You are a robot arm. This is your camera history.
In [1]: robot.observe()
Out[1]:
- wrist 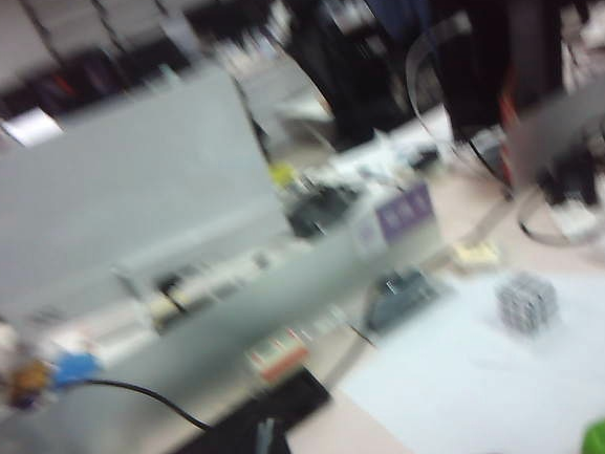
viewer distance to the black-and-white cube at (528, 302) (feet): 2
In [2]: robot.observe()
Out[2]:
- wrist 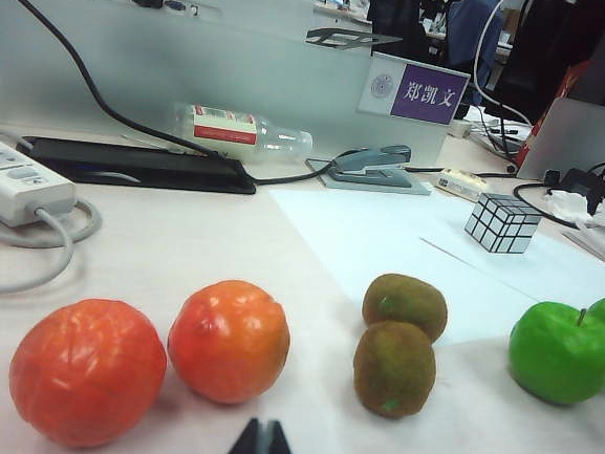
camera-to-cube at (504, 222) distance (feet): 2
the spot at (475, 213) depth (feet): 2
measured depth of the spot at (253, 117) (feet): 2
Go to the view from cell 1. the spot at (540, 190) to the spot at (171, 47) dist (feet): 12
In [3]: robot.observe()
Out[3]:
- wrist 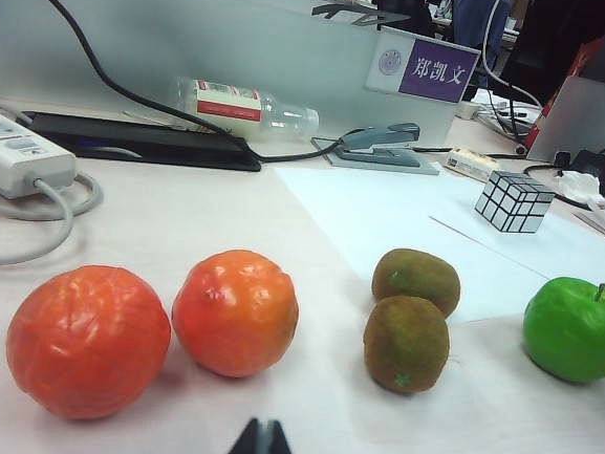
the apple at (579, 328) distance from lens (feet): 1
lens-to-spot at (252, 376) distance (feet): 1
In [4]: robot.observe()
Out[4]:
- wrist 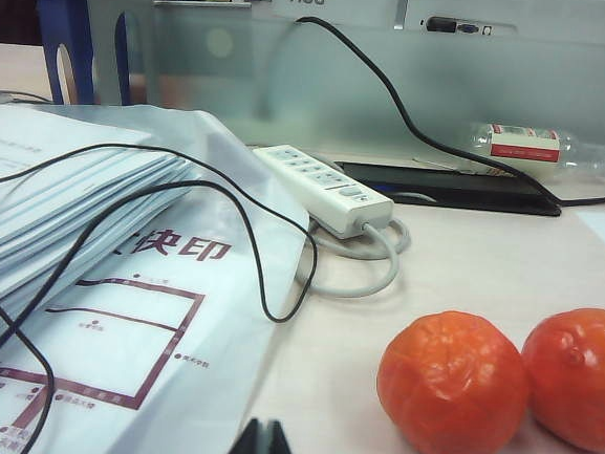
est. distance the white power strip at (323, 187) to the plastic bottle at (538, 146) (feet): 1
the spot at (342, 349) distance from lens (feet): 1
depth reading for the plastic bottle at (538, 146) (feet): 2
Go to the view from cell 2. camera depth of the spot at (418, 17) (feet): 8
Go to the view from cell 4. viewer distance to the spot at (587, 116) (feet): 2
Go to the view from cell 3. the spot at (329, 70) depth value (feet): 2
